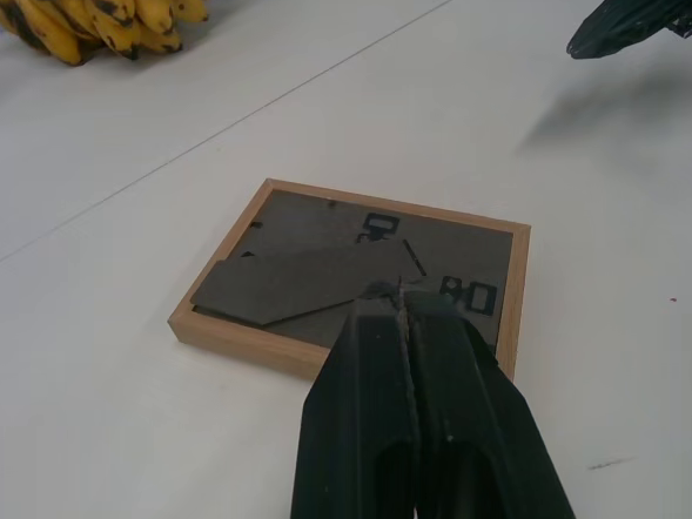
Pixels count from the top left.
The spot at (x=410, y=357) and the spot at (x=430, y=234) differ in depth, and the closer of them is the spot at (x=410, y=357).
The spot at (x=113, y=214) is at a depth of 313 mm.
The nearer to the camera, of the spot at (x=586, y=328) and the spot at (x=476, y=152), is the spot at (x=586, y=328).
